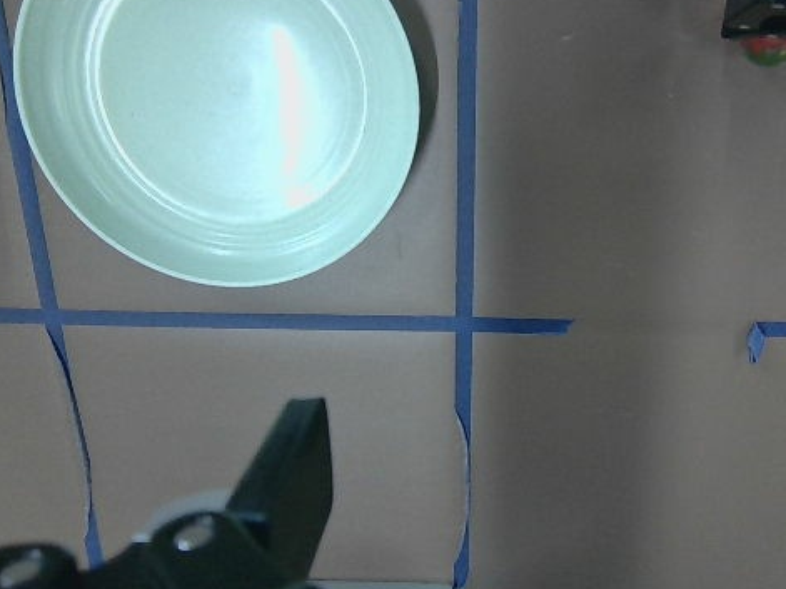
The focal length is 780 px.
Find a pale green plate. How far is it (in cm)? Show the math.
Pixel: (216, 79)
Edges: (17, 84), (416, 84)
Span in the image = 416 - 17 = 399 px
Physical span ≈ 19.7 cm
Depth = focal length · physical span / span in the image = 780 · 19.7 / 399 = 38.5 cm
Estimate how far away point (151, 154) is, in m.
0.41
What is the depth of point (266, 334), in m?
0.46
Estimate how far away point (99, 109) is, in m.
0.40
